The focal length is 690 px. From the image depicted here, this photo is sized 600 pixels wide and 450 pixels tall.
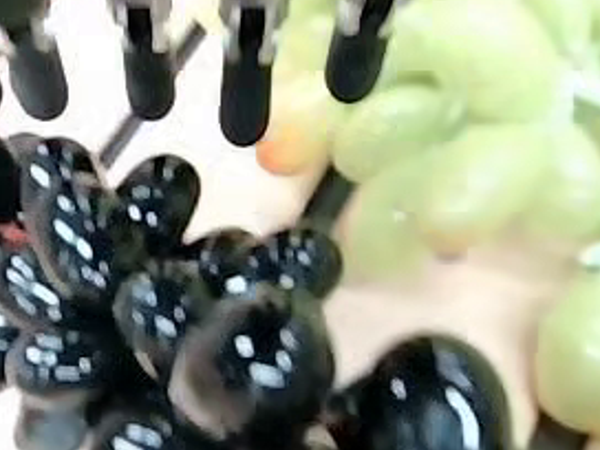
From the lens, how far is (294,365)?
8.4 cm

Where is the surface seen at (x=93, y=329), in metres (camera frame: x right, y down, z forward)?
(-0.033, 0.017, 0.108)

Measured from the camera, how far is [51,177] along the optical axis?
0.385 ft

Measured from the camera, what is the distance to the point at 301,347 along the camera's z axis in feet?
0.278

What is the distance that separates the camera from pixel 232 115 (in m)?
0.168

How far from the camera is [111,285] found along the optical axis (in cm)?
10.8

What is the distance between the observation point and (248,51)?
153 mm

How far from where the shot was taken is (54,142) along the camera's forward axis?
0.407ft

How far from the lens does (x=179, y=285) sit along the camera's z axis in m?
0.099

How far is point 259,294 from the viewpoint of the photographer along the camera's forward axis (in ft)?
0.290

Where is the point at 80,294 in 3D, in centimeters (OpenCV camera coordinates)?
(-3.5, 1.1, 10.8)
